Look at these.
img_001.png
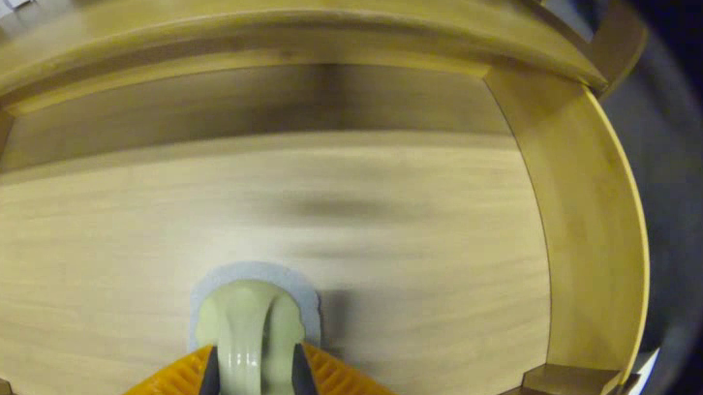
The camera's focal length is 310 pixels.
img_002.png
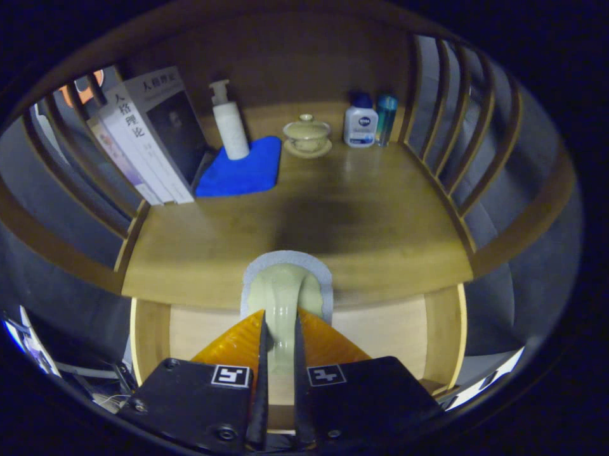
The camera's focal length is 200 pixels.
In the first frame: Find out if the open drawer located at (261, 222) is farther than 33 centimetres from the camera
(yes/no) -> No
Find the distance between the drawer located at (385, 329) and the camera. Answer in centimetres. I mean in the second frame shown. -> About 28.2 centimetres
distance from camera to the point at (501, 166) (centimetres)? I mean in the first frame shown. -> About 23.5 centimetres
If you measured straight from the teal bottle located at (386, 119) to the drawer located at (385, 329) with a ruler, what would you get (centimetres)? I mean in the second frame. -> About 43.4 centimetres
